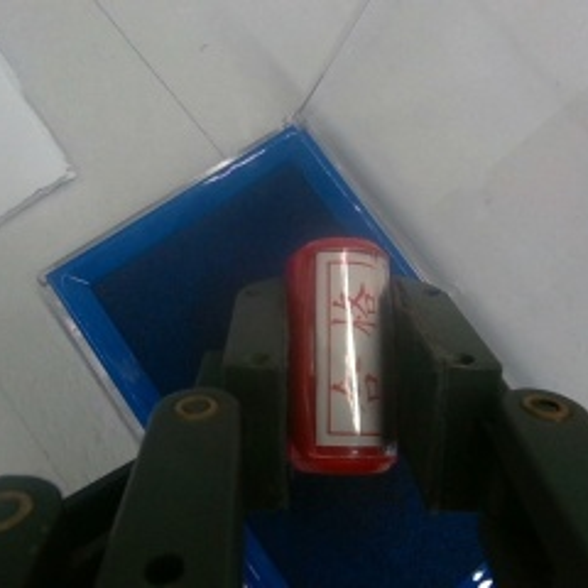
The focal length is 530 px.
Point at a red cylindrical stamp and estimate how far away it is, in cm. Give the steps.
Location: (339, 403)
Opposite edges: (338, 238), (342, 471)
Apparent size = sqrt((342 - 338)**2 + (471 - 238)**2) = 233 px
Physical size ~ 4.0 cm
Distance = focal length * physical size / apparent size = 530 * 4.0 / 233 = 9.1 cm
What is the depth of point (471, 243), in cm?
16.8
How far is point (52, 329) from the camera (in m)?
0.15
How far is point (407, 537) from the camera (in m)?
0.13
